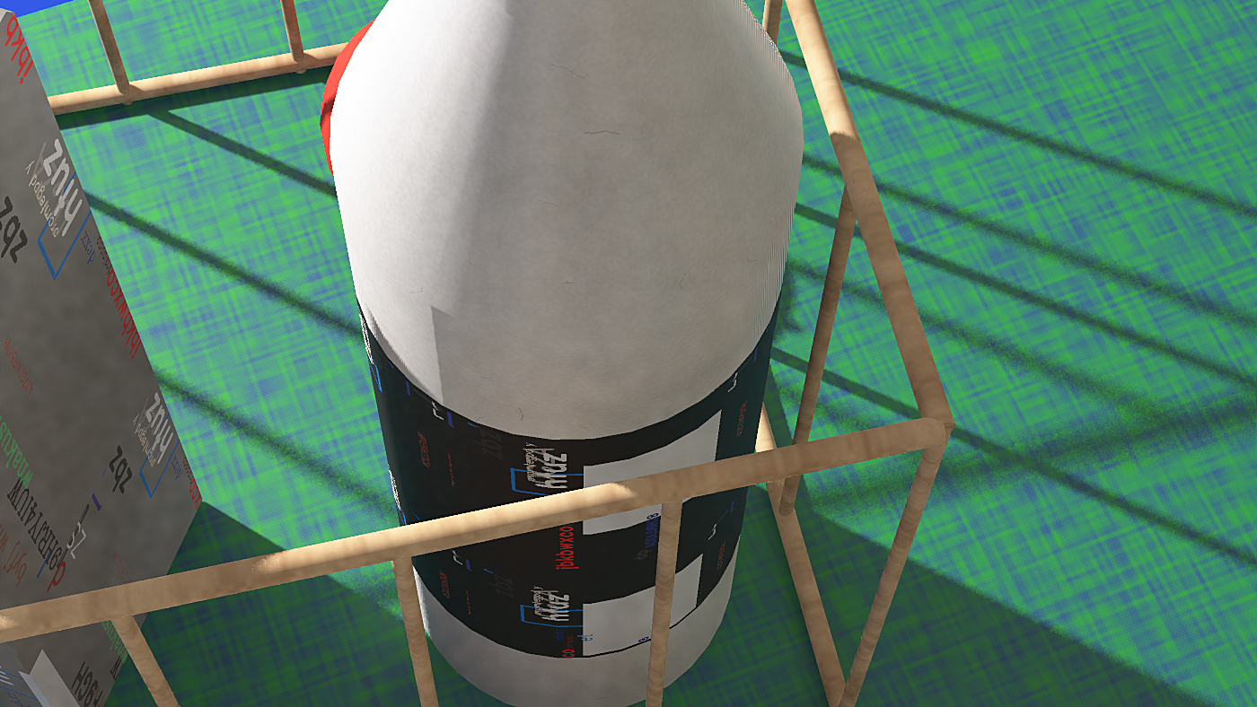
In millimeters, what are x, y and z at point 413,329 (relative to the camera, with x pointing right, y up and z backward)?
(-34, 4, -353)

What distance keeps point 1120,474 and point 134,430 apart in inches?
9.17

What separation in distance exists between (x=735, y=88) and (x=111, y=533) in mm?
206

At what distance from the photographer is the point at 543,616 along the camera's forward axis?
446mm

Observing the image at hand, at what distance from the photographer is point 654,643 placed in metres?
0.423

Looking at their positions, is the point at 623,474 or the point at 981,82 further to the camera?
the point at 981,82

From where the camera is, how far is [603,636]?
457 mm

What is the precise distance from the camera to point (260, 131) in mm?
572

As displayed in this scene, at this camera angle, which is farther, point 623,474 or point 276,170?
point 276,170

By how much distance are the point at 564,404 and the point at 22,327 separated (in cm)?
10.4

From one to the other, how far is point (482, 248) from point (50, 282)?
4.23 inches

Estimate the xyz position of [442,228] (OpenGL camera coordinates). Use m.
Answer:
(-0.028, 0.019, -0.330)

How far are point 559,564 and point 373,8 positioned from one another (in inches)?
8.80

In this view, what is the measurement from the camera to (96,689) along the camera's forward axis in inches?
19.39

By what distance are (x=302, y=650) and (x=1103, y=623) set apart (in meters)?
0.186

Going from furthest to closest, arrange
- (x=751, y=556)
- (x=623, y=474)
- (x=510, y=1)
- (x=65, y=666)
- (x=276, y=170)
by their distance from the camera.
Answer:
(x=276, y=170)
(x=751, y=556)
(x=65, y=666)
(x=623, y=474)
(x=510, y=1)

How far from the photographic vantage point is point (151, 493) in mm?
487

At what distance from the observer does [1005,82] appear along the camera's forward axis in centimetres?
58.4

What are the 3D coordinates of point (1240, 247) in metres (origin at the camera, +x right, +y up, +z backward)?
(0.156, 0.027, -0.562)

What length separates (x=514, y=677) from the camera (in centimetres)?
48.5

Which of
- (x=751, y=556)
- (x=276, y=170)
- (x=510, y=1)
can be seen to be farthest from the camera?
(x=276, y=170)

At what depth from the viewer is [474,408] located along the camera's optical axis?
1.199 ft
